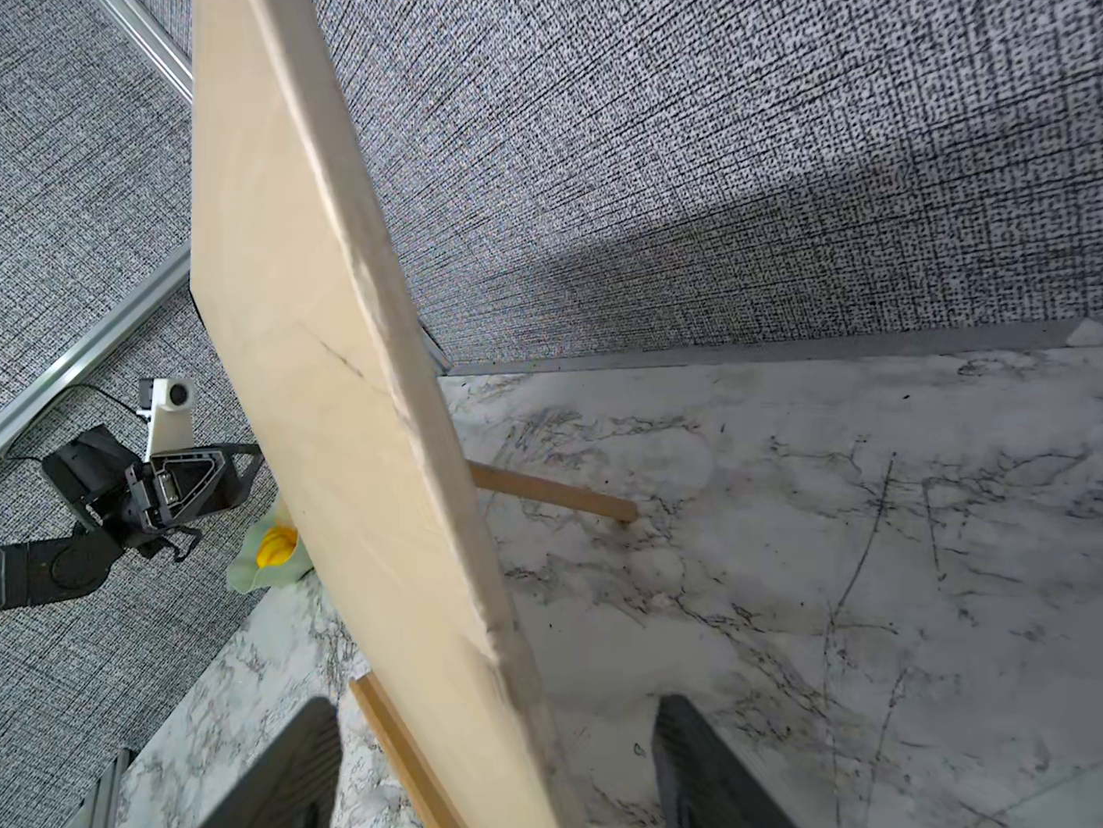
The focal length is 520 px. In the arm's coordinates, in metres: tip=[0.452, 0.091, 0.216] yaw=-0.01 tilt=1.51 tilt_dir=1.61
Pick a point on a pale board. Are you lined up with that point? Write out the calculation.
Pale board: at (264, 61)
Spot straight below the gripper: (536, 761)
Error right in the image ≈ 0.031 m (measured in the arm's xy plane; from this camera angle, the point appears left of the landing spot)
Error up in the image ≈ 0.037 m
Image right, in the arm's axes = (cos(yaw), sin(yaw)) = (cos(-0.01), sin(-0.01)) = (1.000, -0.010)
Image up, in the arm's axes = (-sin(yaw), cos(yaw)) = (0.010, 1.000)
Move = error right · image right + error up · image up = 0.031 · (1.000, -0.010) + 0.037 · (0.010, 1.000) = (0.031, 0.037) m
New position = tip + move = (0.452, 0.091) + (0.031, 0.037) = (0.483, 0.128) m
Length of the move = √(0.031² + 0.037²) = 0.048 m
Lined up (within 0.02 m)? 0.048 ≥ 0.02, so no
